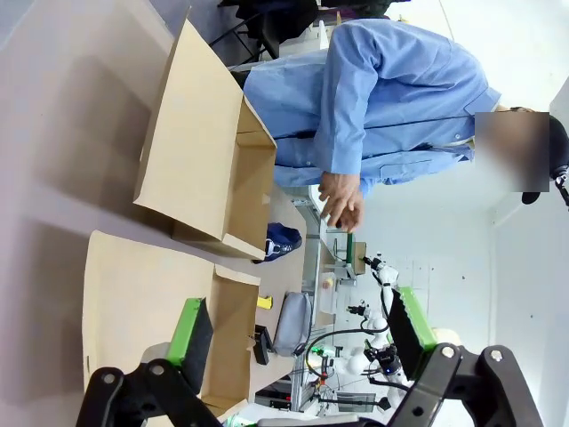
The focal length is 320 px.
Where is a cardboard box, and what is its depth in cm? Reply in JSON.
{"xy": [210, 151], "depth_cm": 40.5}
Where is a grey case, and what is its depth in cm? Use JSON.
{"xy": [295, 322], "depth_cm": 97.6}
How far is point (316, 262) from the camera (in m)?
2.152
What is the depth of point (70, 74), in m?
0.269
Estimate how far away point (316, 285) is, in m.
2.080
